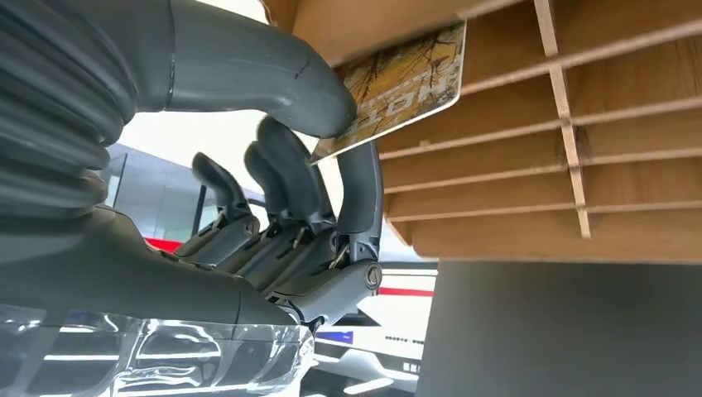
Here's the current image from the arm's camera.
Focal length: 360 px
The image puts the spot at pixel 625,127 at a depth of 13 cm.
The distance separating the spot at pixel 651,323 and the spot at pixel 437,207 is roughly 13 cm.
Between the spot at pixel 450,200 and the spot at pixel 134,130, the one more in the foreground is the spot at pixel 450,200.
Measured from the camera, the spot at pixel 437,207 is 19 cm away.
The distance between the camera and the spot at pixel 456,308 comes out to 25 cm.
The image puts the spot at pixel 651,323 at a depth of 19 cm.
